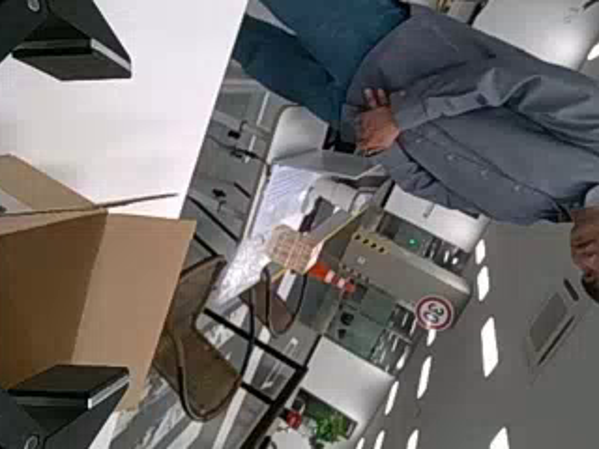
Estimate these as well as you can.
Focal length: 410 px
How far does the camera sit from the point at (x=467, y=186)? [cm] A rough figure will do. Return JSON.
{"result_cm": 100}
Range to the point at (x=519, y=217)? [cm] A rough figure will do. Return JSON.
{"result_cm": 101}
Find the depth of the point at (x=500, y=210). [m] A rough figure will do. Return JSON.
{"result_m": 1.01}
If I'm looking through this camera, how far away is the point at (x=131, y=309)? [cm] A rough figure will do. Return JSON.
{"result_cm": 36}
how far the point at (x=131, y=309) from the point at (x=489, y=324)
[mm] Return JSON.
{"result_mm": 6103}
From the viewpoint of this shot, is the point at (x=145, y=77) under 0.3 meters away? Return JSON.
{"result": false}
